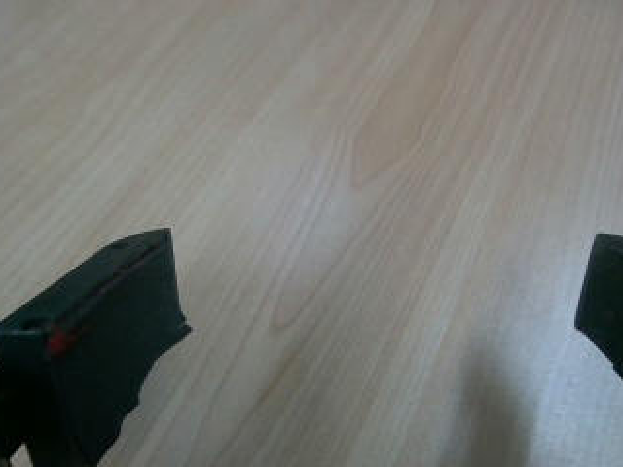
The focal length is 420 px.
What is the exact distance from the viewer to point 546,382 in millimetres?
113

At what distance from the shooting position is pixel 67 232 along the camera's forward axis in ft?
0.529

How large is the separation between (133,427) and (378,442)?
69 millimetres

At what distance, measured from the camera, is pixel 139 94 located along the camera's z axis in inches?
7.77

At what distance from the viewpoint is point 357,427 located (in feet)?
0.376

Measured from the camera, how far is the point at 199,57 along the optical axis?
0.676ft

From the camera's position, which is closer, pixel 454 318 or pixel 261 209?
pixel 454 318

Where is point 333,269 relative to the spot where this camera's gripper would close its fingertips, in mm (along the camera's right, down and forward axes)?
(-9, 4, 27)

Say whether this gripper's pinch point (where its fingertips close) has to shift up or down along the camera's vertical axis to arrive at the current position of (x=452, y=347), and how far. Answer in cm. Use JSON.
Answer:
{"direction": "down", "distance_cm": 2.6}

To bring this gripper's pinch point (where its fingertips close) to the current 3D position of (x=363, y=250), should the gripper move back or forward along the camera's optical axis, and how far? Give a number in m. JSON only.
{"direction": "forward", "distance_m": 0.029}

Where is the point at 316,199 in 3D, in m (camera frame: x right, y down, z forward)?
(0.002, -0.012, 0.155)

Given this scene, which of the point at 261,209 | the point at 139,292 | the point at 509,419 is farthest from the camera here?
the point at 261,209

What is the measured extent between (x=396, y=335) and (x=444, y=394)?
0.021 metres

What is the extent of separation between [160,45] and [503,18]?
16.8 centimetres

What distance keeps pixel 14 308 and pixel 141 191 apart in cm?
5.7

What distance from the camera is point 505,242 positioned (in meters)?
0.136

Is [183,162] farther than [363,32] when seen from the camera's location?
No

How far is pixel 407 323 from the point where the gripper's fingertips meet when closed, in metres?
0.028

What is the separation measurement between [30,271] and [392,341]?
0.420 ft

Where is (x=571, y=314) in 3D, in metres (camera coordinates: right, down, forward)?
(0.078, 0.024, 0.122)

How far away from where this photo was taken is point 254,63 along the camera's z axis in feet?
0.654

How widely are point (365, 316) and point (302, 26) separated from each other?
15.2 cm

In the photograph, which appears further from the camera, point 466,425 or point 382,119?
point 382,119

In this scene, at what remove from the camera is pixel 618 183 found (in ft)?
0.467

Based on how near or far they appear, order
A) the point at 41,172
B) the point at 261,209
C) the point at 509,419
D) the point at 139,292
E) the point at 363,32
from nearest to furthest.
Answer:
the point at 139,292 < the point at 509,419 < the point at 261,209 < the point at 41,172 < the point at 363,32

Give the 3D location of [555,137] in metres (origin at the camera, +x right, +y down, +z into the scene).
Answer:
(0.094, -0.037, 0.156)

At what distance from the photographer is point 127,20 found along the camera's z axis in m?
0.230
